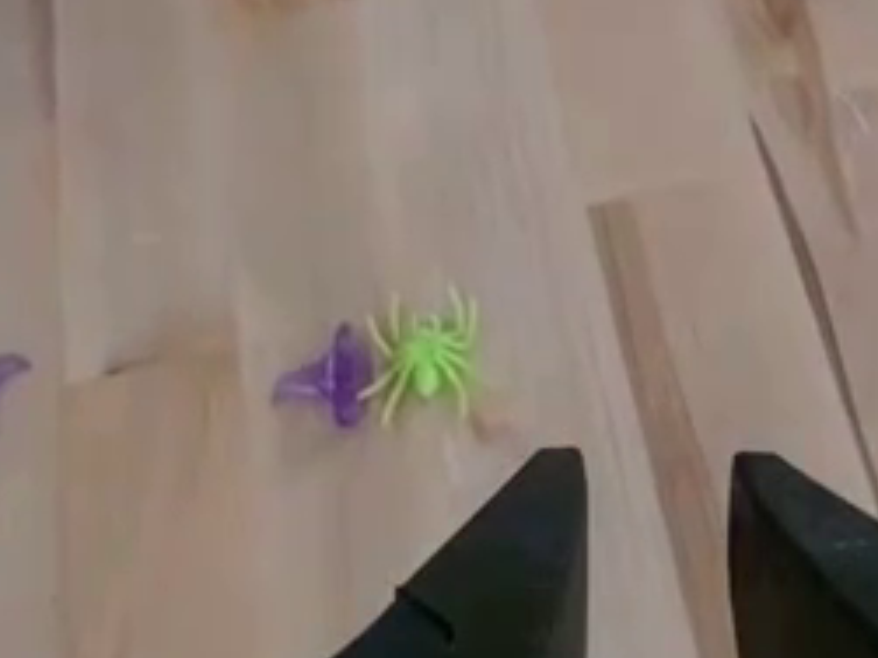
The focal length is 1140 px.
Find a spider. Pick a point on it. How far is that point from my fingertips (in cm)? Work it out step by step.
Where the fingertips would meet: pixel (683, 514), depth: about 10.9 cm
Spider: pixel (428, 344), depth: about 26.1 cm
Ahead = object depth - fingertip depth = 26.1 - 10.9 = 15.2 cm
Right of the fingertips: about -4.4 cm
Down from the fingertips: about -1.3 cm
Distance = sqrt(ahead^2 + right^2 + down^2) = sqrt(15.2^2 + (-4.4)^2 + (-1.3)^2) = 15.9 cm
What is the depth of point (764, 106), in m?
0.276
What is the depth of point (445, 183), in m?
0.278
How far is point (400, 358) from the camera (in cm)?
26.0
